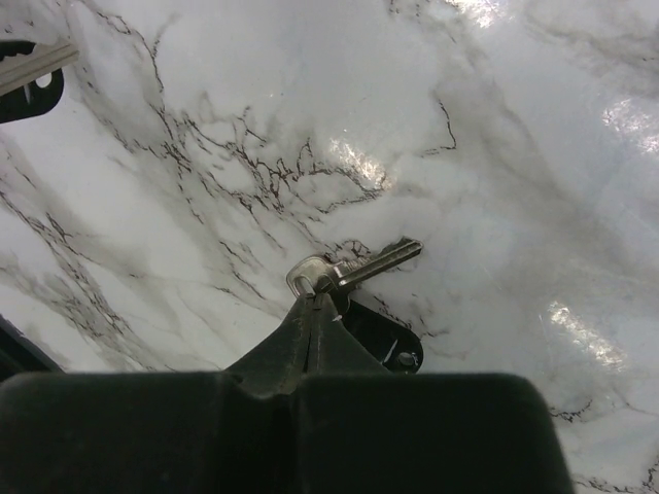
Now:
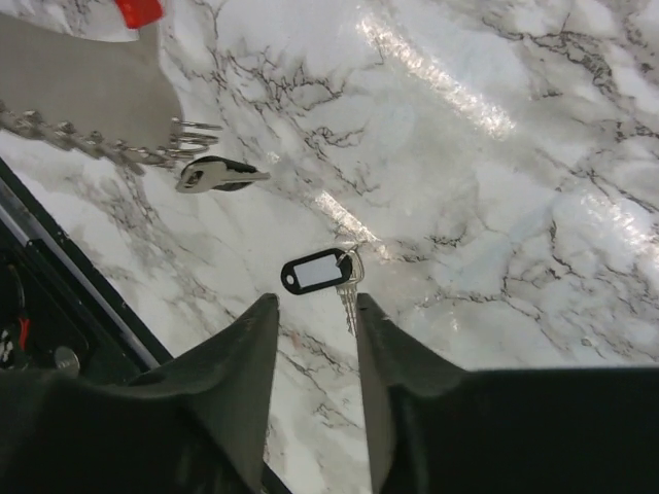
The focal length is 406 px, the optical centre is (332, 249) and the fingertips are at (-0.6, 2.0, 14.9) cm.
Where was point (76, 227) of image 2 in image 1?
[30, 326]
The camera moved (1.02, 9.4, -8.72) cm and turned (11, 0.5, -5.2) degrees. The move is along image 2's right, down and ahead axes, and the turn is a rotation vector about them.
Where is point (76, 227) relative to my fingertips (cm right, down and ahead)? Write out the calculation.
In image 1: (30, 326)
Lens distortion: small
With the camera's turn undone = (30, 326) rotated by (-11, -0.5, 5.2) degrees = (-1, 381)
Disparity in y = 381 - 227 = 154 px
Pixels from centre = 381 - 249 = 132 px
Depth = (focal length × move down - pixels from centre × move ahead) / disparity = (406 × 9.4 - 132 × (-8.72)) / 154 = (3816.4 - (-1151.04)) / 154 = 4967.44 / 154 = 32.3 cm
Right of the camera ≈ -20.6 cm
Down from the camera ≈ -1.7 cm
Offset = (right, down, depth) - fingertips = (-20.6, -1.7, 32.3) - (-0.6, 2.0, 14.9) = (-20.0, -3.7, 17.4) cm
Would the fingertips close on that exact spot? no
